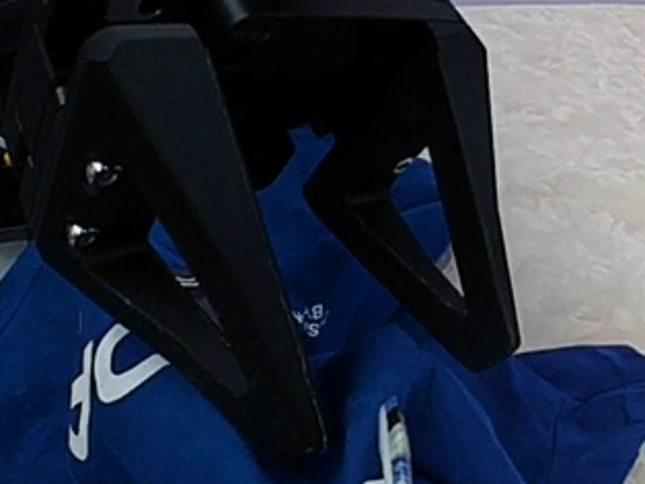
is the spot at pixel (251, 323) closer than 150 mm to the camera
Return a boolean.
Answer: true
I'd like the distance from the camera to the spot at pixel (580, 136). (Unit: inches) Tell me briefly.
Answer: Looking through the camera, the spot at pixel (580, 136) is about 19 in away.
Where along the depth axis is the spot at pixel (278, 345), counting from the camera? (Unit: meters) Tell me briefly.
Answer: The spot at pixel (278, 345) has a depth from the camera of 0.12 m.
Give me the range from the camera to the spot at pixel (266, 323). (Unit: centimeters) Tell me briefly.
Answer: The distance from the camera to the spot at pixel (266, 323) is 12 cm.
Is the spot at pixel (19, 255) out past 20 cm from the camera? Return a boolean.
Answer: true
